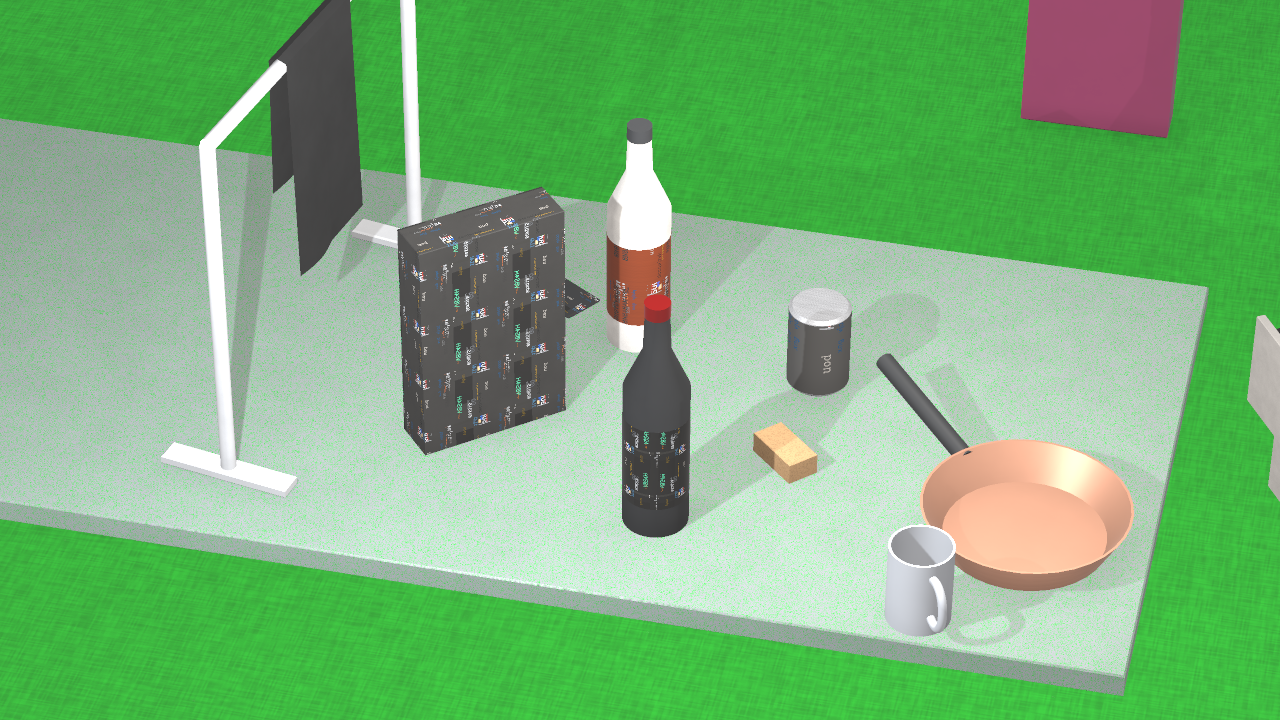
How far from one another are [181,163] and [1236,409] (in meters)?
1.805

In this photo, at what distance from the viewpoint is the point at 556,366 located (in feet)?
15.980

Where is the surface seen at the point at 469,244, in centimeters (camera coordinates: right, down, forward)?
(-19.1, -12.9, 470.3)

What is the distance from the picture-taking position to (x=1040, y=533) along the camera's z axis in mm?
4735

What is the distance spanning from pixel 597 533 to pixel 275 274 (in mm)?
635

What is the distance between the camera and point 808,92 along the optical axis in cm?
698.8

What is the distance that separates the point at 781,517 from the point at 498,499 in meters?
0.323

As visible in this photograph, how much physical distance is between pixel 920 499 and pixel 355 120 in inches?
31.22

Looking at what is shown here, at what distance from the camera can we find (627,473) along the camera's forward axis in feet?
15.412

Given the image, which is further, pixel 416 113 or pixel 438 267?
pixel 416 113

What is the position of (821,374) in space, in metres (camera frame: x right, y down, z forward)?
(0.213, 0.017, 4.917)

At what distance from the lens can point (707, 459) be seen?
4.845 m

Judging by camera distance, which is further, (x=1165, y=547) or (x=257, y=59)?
(x=257, y=59)

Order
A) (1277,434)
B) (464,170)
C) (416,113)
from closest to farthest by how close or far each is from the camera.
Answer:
1. (416,113)
2. (1277,434)
3. (464,170)

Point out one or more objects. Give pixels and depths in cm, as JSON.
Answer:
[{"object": "box", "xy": [482, 319], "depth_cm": 477.4}]

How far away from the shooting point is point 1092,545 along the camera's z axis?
4.719 meters

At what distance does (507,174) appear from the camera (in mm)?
6790

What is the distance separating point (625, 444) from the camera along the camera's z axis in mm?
4678
